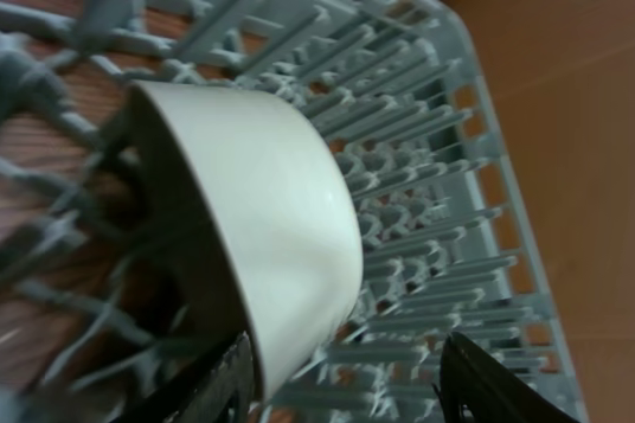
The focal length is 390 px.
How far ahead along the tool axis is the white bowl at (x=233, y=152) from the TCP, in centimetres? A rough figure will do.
3
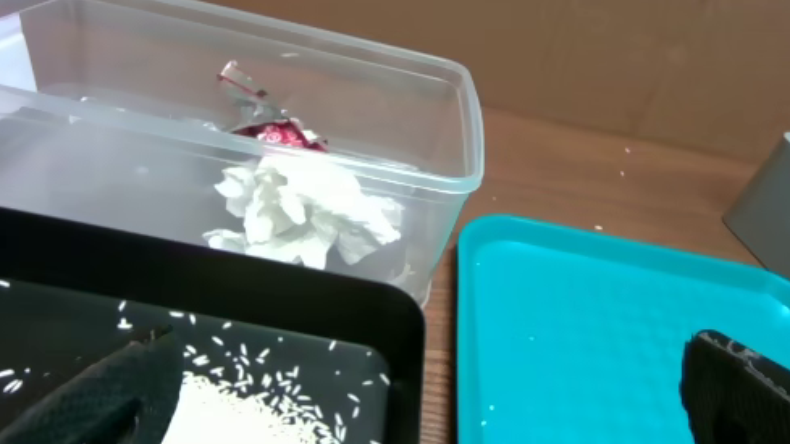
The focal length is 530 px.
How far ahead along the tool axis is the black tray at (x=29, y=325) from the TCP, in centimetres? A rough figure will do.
12
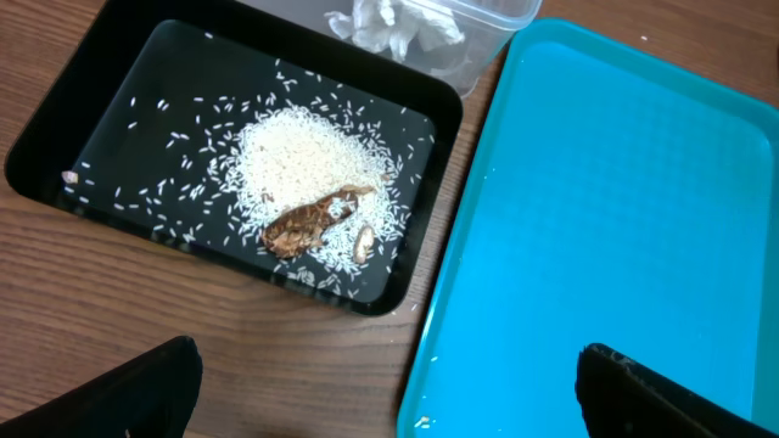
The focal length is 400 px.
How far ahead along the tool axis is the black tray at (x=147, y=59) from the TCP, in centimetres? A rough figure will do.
26
